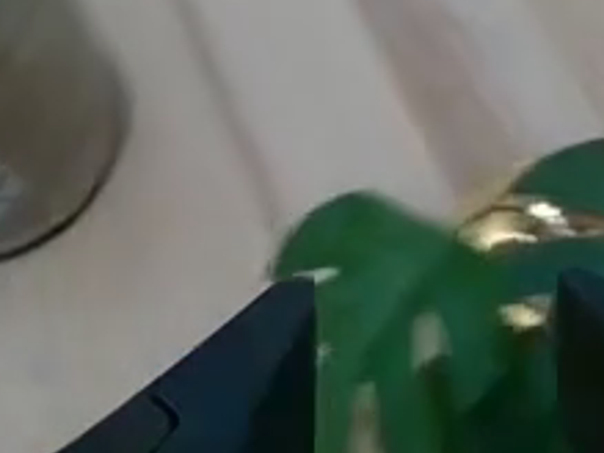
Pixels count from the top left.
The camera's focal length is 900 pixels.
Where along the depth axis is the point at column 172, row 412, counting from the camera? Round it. 7 centimetres, roughly.
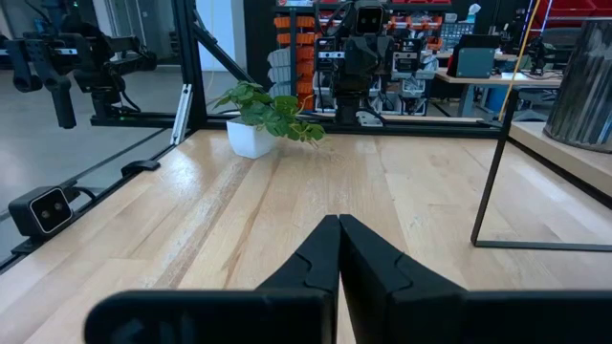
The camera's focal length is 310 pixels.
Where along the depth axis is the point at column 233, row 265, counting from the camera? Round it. 33 centimetres, roughly.
